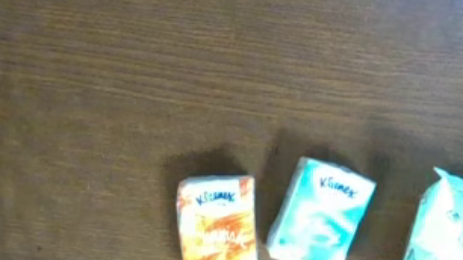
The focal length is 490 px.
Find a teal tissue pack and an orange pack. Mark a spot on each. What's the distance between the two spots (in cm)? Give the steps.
Teal tissue pack: at (329, 192), depth ≈ 33.8 cm
Orange pack: at (215, 198), depth ≈ 34.4 cm
Difference across the image ≈ 7.8 cm
Depth difference = 34.4 - 33.8 = 0.6 cm
Total distance = √(difference across the image² + depth difference²) = √(7.8² + 0.6²) = 7.8 cm
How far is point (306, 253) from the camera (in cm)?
34.2
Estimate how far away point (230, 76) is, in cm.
36.7
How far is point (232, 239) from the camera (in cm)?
34.6
